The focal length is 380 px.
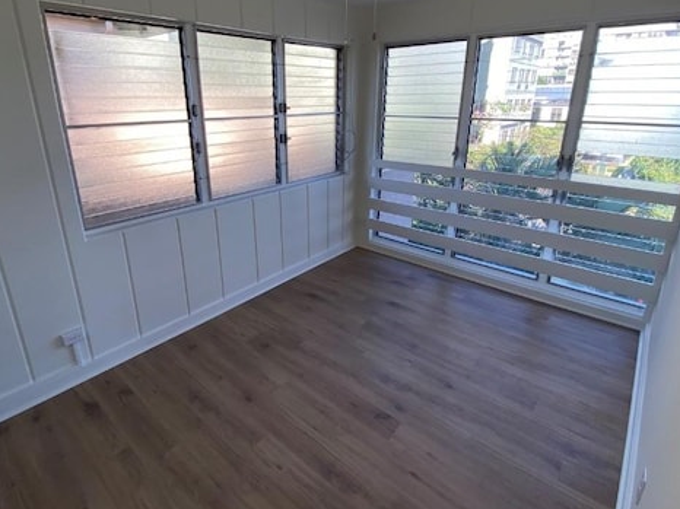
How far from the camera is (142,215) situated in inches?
93.7

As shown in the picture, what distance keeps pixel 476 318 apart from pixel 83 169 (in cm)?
287

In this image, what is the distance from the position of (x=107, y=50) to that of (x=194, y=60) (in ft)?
1.72

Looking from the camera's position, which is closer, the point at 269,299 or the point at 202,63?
the point at 202,63

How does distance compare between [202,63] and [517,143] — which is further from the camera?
[517,143]

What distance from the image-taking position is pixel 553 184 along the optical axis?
2993 millimetres

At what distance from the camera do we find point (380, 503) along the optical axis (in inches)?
68.3

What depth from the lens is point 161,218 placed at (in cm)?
244

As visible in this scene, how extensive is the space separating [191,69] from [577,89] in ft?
8.90

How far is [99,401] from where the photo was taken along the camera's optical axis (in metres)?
2.17

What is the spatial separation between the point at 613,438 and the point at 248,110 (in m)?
2.98

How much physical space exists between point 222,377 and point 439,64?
10.1 ft

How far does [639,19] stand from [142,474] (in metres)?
3.86

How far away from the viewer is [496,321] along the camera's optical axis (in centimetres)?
304

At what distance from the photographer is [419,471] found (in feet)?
6.16

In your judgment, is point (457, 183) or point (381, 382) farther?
point (457, 183)

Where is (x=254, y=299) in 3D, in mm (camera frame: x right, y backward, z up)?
(-742, -3234, -366)

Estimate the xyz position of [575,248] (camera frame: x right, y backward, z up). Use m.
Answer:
(1.77, -3.04, 0.07)

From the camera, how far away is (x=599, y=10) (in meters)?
2.53

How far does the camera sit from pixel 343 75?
3.55 meters

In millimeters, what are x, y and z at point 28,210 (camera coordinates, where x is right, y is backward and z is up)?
(-1630, -1858, 233)

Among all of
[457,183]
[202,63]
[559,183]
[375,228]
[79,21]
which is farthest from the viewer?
[375,228]

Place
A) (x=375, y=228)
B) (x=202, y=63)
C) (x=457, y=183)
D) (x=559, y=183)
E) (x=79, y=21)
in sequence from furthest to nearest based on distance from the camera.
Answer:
(x=375, y=228), (x=457, y=183), (x=559, y=183), (x=202, y=63), (x=79, y=21)
